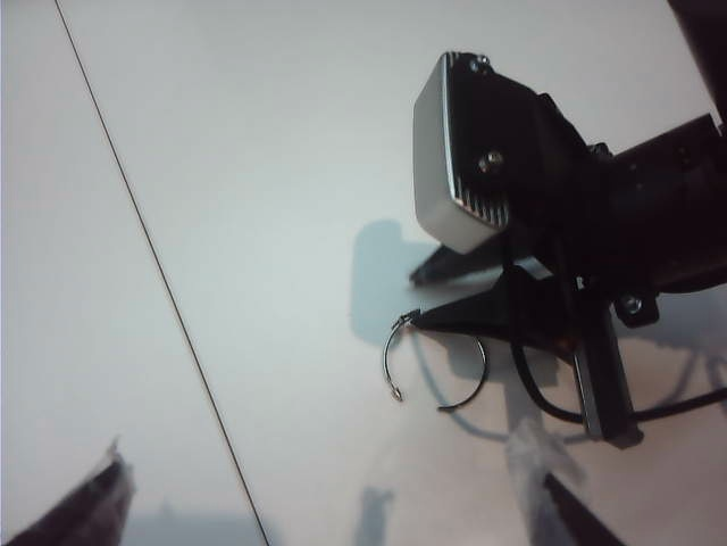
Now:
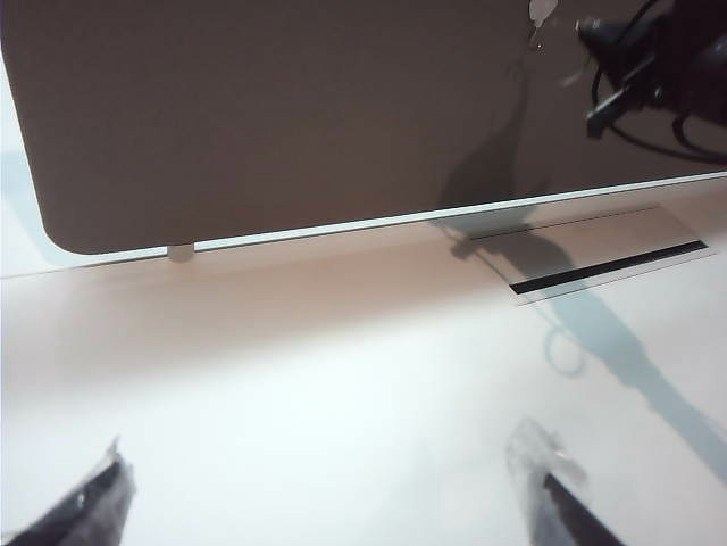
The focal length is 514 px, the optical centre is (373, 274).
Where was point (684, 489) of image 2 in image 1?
out of view
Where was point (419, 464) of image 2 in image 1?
out of view
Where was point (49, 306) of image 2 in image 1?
out of view
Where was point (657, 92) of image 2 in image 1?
moved
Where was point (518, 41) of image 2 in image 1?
out of view
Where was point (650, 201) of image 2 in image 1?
out of view
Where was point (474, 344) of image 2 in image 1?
out of view
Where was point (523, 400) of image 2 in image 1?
out of view
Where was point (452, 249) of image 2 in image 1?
out of view
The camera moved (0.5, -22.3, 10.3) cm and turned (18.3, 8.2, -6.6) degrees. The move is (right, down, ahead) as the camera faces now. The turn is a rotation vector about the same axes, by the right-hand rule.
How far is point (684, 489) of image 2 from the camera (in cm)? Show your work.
Same point in image 1: out of view, so can't triangulate
Depth ≈ 42.7 cm
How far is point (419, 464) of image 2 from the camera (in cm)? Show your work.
Same point in image 1: out of view, so can't triangulate
Depth ≈ 38.8 cm
